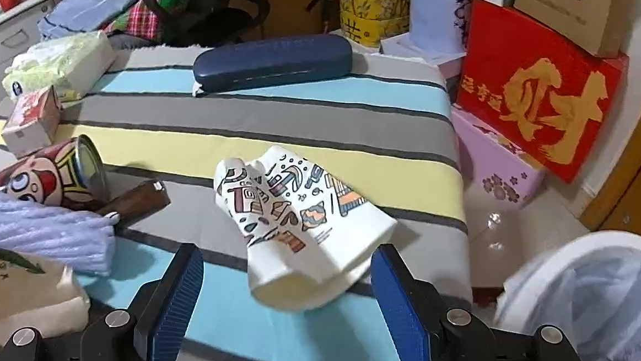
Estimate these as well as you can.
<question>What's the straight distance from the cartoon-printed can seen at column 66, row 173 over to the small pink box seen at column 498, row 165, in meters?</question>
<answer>0.872 m.</answer>
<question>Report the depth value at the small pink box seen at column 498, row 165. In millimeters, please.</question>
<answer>731 mm.</answer>
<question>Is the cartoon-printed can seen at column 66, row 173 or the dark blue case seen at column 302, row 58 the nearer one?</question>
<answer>The cartoon-printed can.</answer>
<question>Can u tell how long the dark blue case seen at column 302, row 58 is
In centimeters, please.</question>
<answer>14.5 cm.</answer>
